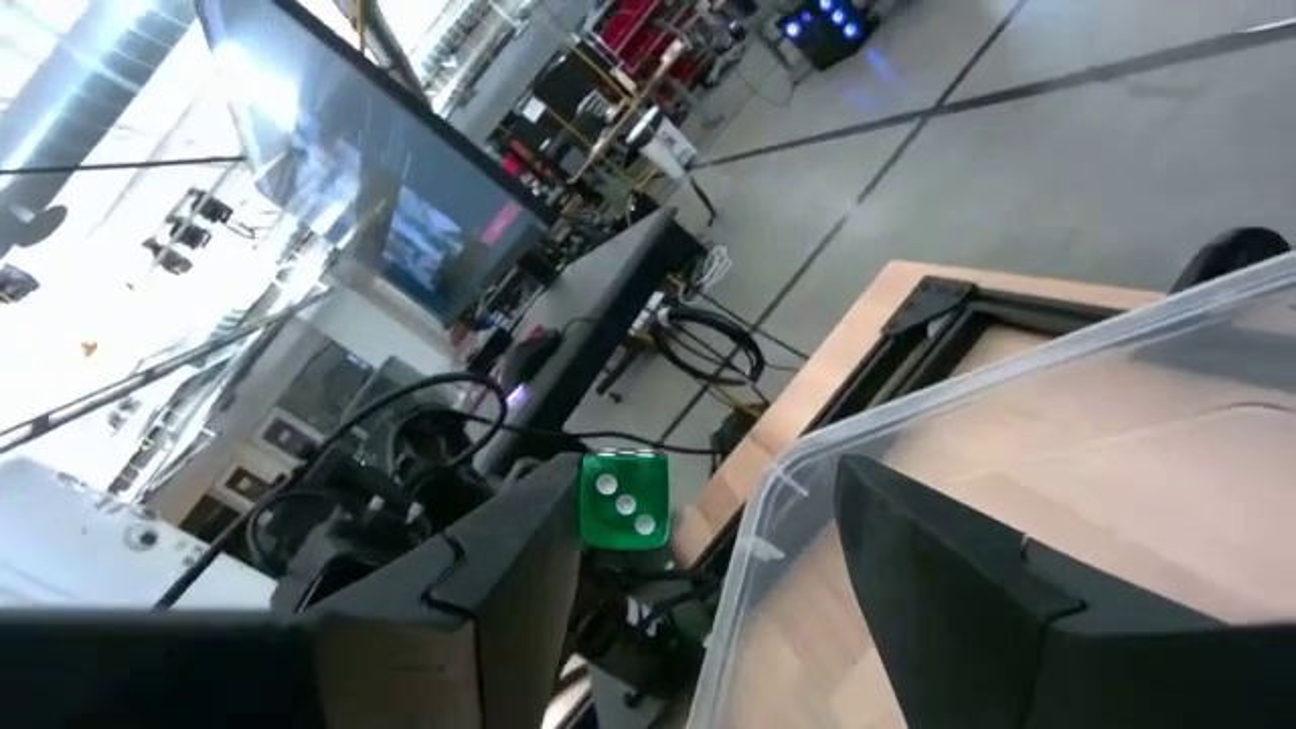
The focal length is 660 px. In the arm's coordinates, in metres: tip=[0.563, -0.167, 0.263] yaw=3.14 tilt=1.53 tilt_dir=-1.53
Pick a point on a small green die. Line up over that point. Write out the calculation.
Small green die: at (624, 503)
Where the gripper would land: (712, 478)
Gap right in the image ≈ -0.011 m
Gap up in the image ≈ -0.005 m
Image right, in the arm's axes = (cos(yaw), sin(yaw)) = (cos(3.14), sin(3.14)) = (-1.000, 0.002)
Image up, in the arm's axes = (-sin(yaw), cos(yaw)) = (-0.002, -1.000)
Move = gap right × image right + gap up × image up = -0.011 × (-1.000, 0.002) + (-0.005) × (-0.002, -1.000) = (0.011, 0.005) m
Target = tip + move = (0.563, -0.167) + (0.011, 0.005) = (0.574, -0.162) m
Distance to move = √(0.011² + 0.005²) = 0.012 m
Lined up to begin with (within 0.02 m)? 0.012 < 0.02, so yes
